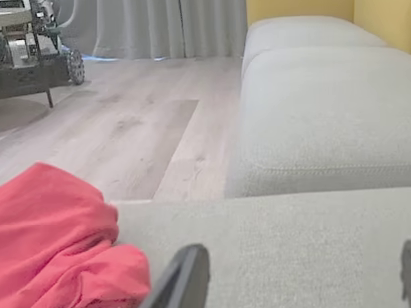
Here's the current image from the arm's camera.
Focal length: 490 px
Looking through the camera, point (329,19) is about 2.62 meters away.
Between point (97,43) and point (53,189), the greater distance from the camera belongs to point (97,43).
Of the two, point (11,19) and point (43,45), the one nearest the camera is point (11,19).
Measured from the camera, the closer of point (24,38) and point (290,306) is point (290,306).
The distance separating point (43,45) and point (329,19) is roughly 1.65 meters.
